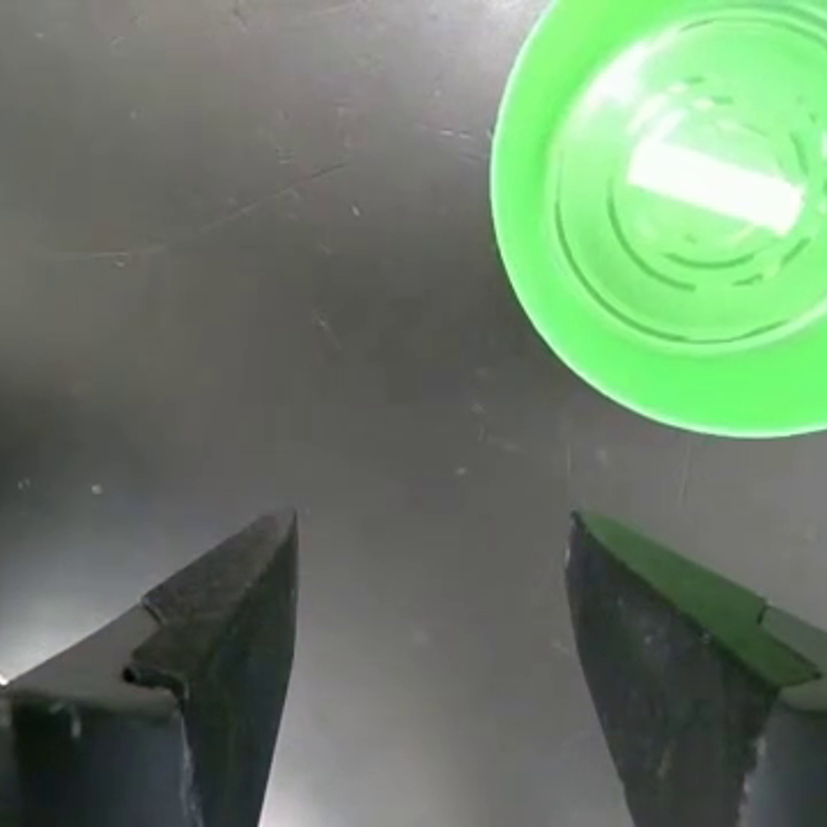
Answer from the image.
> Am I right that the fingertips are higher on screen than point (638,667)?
Yep
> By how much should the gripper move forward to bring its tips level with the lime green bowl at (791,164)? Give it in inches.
4.7
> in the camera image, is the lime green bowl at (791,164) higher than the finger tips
Yep
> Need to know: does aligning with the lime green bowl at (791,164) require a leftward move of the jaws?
Nope
